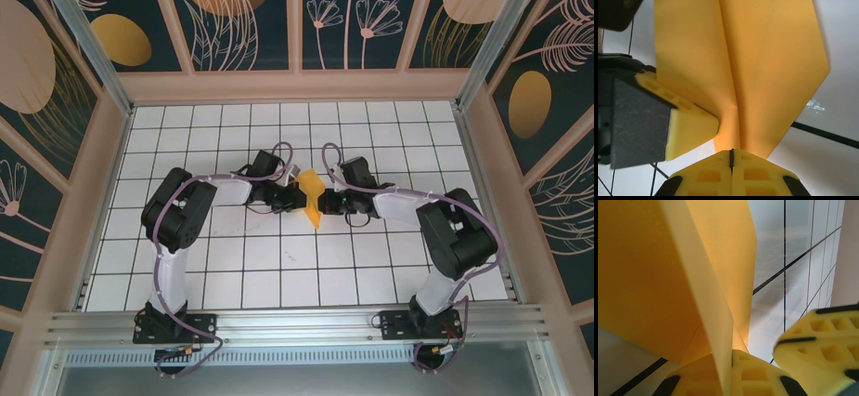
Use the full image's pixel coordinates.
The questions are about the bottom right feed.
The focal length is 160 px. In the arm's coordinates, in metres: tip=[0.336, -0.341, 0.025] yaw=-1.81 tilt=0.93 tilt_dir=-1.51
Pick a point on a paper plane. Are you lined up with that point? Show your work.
Paper plane: at (659, 274)
Where the gripper would land if it went straight down: (713, 350)
Offset right in the picture ≈ -0.034 m
Offset up in the picture ≈ 0.050 m
Picture right, in the arm's axes = (cos(yaw), sin(yaw)) = (cos(-1.81), sin(-1.81)) = (-0.237, -0.972)
Picture up, in the arm's axes = (-sin(yaw), cos(yaw)) = (0.972, -0.237)
Move = offset right * picture right + offset up * picture up = -0.034 * (-0.237, -0.972) + 0.050 * (0.972, -0.237) = (0.057, 0.021) m
New position = tip + move = (0.336, -0.341) + (0.057, 0.021) = (0.393, -0.320) m
Length of the move = sqrt(0.057^2 + 0.021^2) = 0.061 m
Lined up (within 0.02 m)? 0.061 >= 0.02, so no
